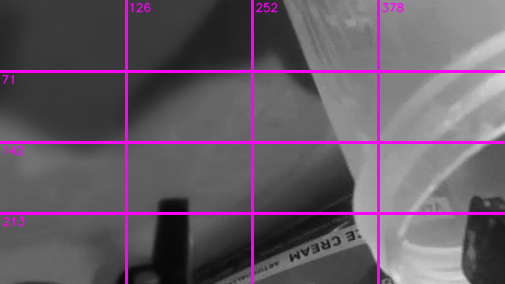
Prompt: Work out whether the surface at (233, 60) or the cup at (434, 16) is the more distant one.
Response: the surface at (233, 60)

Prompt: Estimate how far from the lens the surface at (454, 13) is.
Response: approx. 16.0 centimetres

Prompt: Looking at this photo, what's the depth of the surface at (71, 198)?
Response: approx. 31.3 centimetres

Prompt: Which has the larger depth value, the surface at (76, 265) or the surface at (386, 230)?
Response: the surface at (76, 265)

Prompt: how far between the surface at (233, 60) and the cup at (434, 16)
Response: approx. 13.0 centimetres

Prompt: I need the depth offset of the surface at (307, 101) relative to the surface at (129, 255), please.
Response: approx. -4.7 centimetres

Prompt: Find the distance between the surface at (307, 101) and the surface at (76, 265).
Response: approx. 15.3 centimetres

